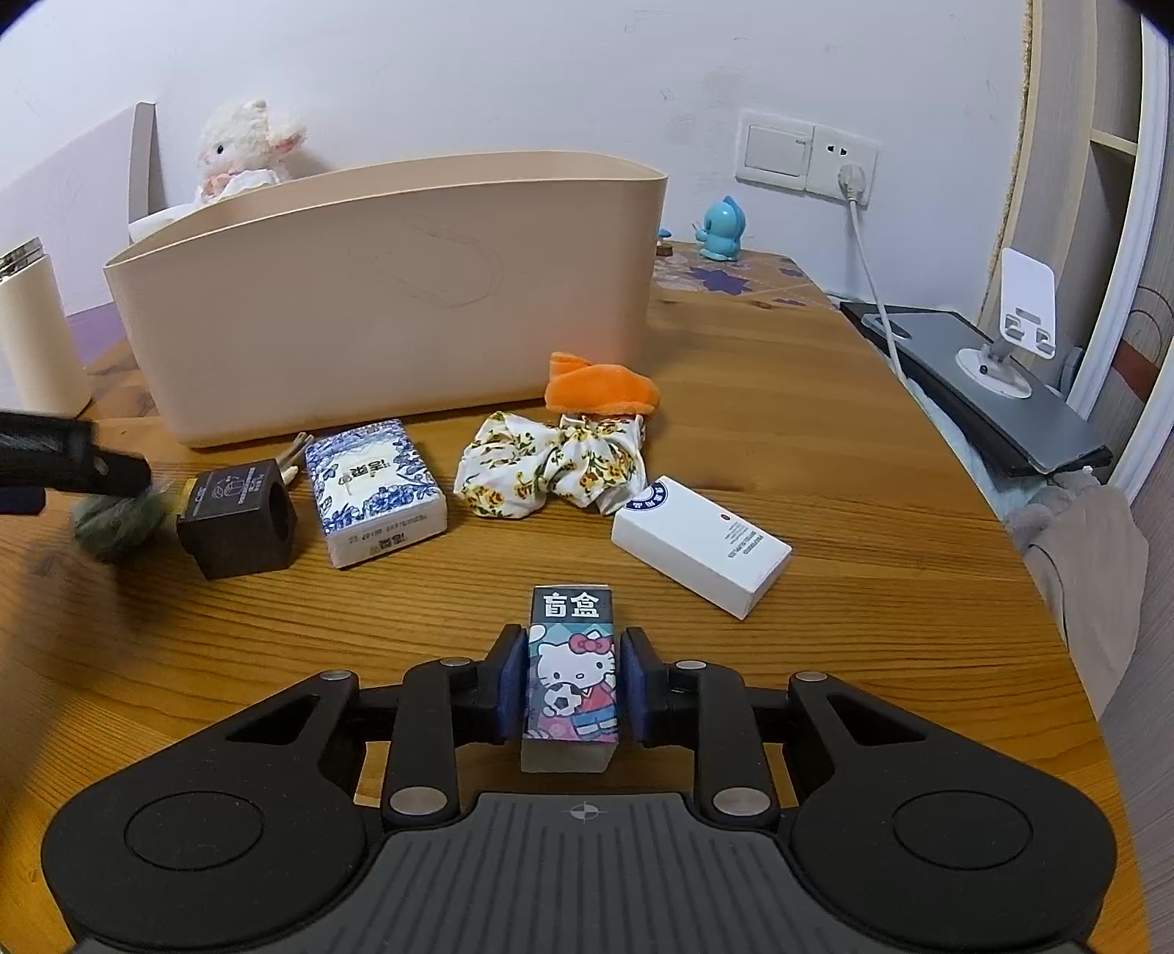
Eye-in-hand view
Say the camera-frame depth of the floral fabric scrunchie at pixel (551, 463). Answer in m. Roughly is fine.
0.20 meters
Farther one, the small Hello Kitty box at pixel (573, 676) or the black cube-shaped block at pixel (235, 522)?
the black cube-shaped block
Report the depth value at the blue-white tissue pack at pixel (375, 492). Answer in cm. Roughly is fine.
19 centimeters
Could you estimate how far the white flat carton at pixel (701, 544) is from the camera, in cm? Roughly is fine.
18 centimeters
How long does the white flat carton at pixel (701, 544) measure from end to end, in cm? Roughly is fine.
6 centimeters
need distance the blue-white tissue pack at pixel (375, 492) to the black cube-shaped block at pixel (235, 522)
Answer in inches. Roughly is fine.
2 inches
